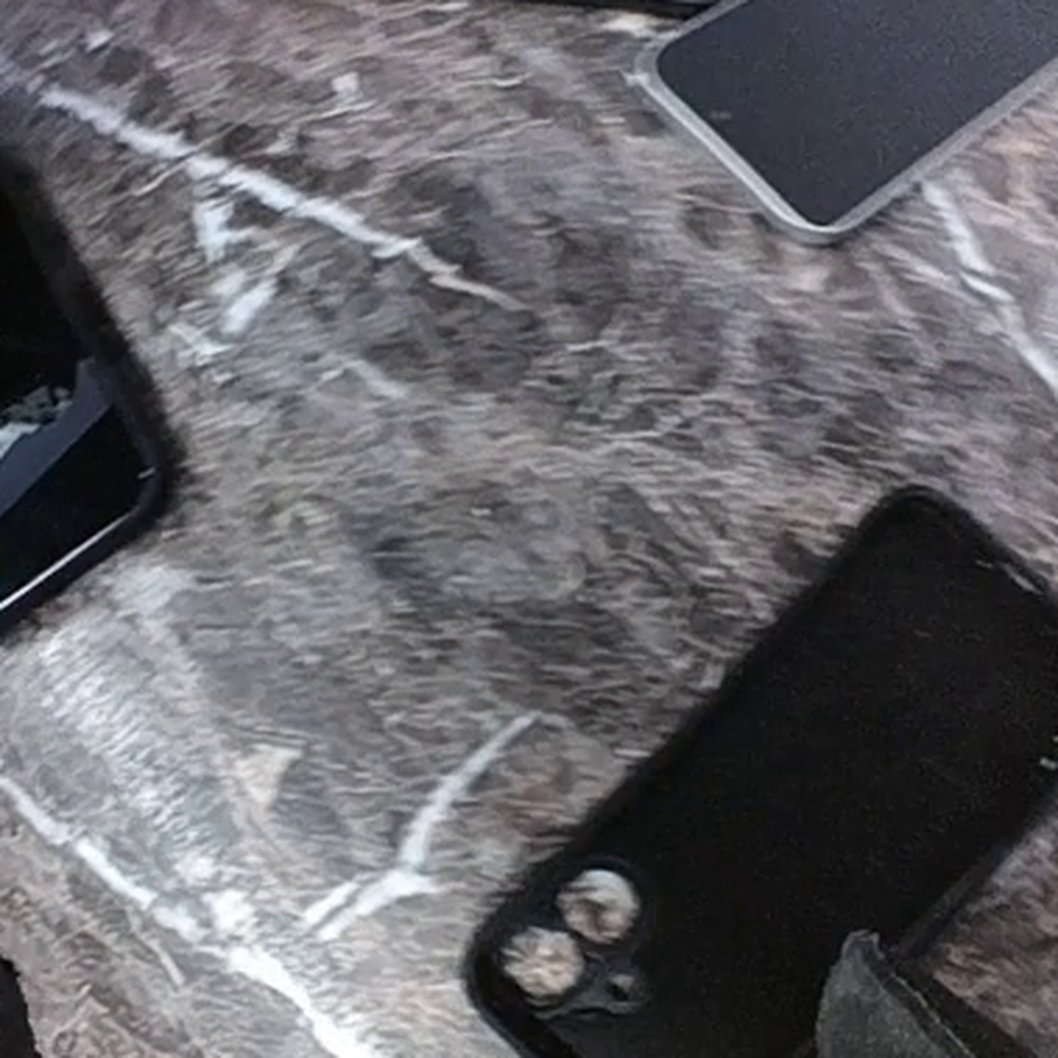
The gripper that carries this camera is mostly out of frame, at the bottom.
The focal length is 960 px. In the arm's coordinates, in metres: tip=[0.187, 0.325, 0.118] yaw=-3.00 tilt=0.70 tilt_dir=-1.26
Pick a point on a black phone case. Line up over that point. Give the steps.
Black phone case: pixel (529, 905)
Spot straight below the gripper: (500, 892)
Gap right in the image ≈ 0.006 m
Gap up in the image ≈ -0.003 m
Image right, in the arm's axes = (cos(yaw), sin(yaw)) = (cos(-3.00), sin(-3.00)) = (-0.990, -0.141)
Image up, in the arm's axes = (-sin(yaw), cos(yaw)) = (0.141, -0.990)
Move = gap right · image right + gap up · image up = 0.006 · (-0.990, -0.141) + (-0.003) · (0.141, -0.990) = (-0.006, 0.002) m
New position = tip + move = (0.187, 0.325) + (-0.006, 0.002) = (0.181, 0.327) m
Distance to move = √((-0.006)² + 0.002²) = 0.006 m
Already lined up (within 0.02 m)? 0.006 < 0.02, so yes
